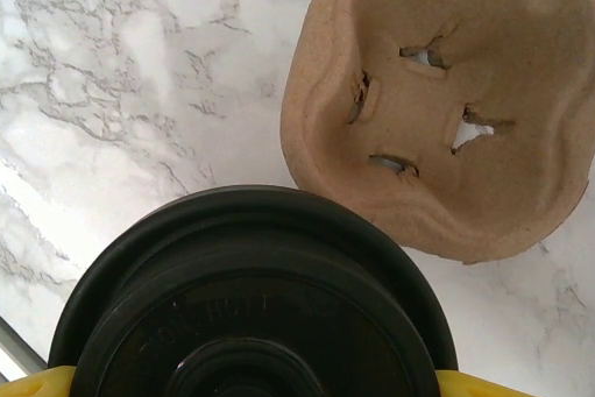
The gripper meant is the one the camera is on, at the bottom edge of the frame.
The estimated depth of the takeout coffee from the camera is 0.081 m.
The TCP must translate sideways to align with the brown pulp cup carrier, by 0.082 m to the right.
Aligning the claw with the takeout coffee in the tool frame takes 0.000 m to the left and 0.020 m up.
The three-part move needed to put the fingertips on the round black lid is 0.002 m to the right, 0.028 m up and 0.002 m back.
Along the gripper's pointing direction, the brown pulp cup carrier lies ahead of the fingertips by 0.123 m.
